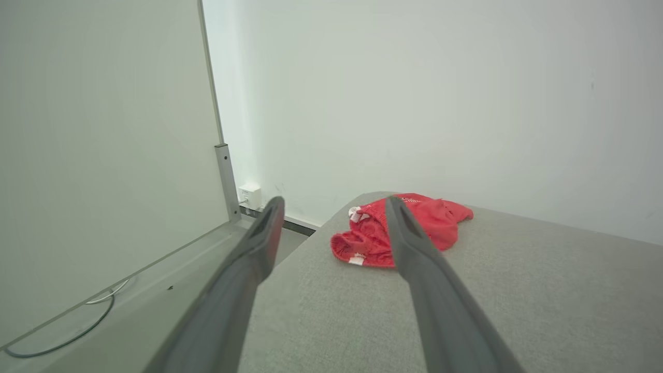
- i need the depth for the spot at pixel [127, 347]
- Maybe 59.7 centimetres.
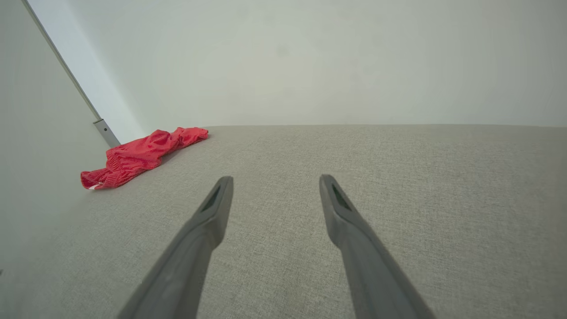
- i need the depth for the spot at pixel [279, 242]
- Maybe 20.8 centimetres.
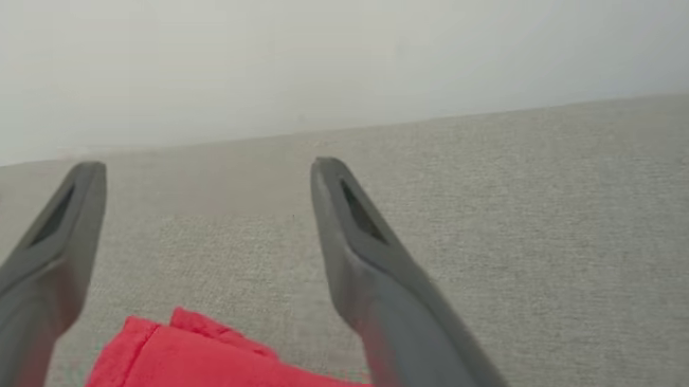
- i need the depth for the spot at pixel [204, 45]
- Maybe 55.6 centimetres.
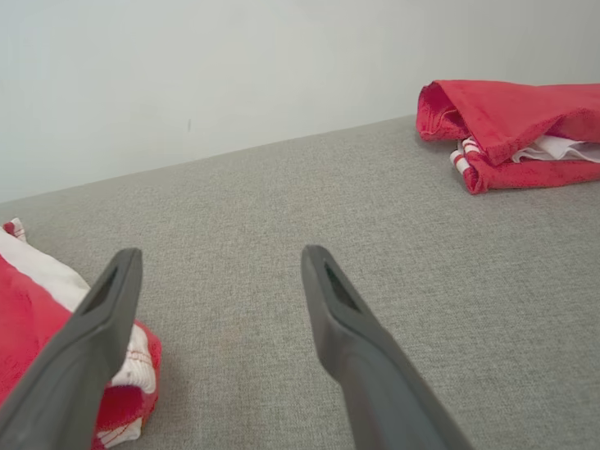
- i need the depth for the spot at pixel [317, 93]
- Maybe 60.2 centimetres.
